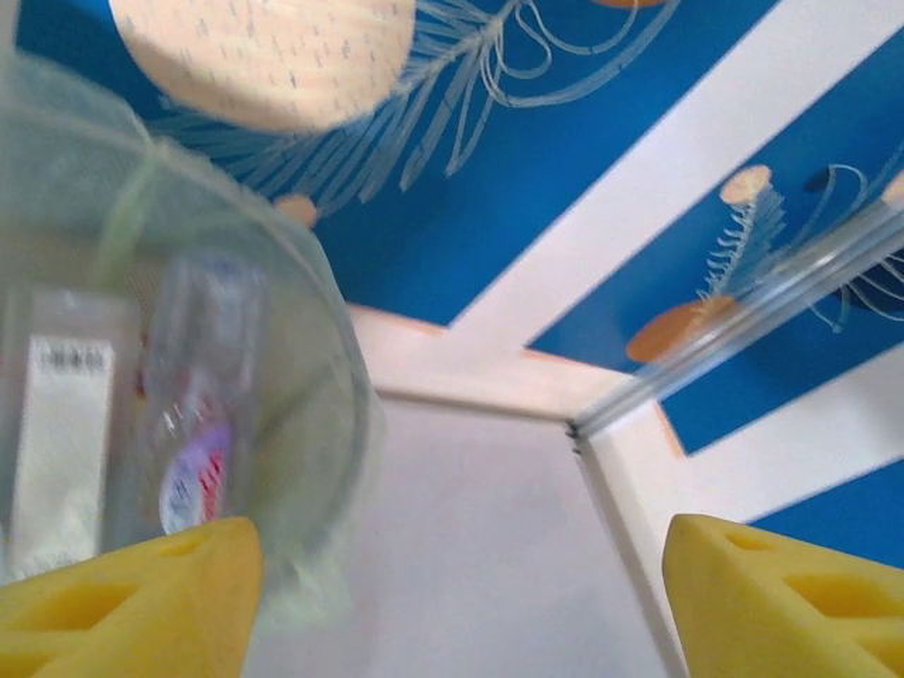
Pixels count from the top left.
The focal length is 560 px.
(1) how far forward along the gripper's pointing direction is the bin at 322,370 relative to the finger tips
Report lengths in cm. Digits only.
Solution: 18.6
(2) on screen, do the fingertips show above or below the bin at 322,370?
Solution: below
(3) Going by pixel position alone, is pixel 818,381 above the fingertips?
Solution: yes
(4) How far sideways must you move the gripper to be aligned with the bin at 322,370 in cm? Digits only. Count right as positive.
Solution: -7.1
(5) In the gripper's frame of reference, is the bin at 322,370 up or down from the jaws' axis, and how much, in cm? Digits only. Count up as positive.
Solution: -7.0
